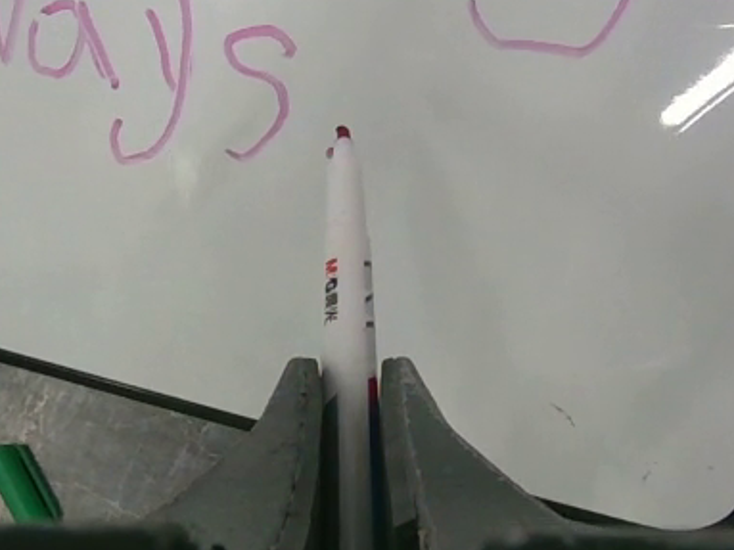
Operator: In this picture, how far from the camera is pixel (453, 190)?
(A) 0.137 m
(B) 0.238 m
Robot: (B)
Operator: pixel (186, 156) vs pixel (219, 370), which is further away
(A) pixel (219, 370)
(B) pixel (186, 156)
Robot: (A)
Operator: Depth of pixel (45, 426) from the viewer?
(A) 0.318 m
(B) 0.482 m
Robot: (A)
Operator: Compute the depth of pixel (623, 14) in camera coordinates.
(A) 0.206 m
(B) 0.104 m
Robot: (A)
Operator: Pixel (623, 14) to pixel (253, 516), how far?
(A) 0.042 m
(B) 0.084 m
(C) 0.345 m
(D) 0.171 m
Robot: (D)
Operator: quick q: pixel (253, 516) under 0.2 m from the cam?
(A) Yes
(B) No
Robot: (A)
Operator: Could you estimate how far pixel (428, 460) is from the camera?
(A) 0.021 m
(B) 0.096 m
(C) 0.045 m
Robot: (B)
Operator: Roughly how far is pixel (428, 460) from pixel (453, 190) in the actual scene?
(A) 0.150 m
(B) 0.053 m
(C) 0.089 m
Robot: (A)
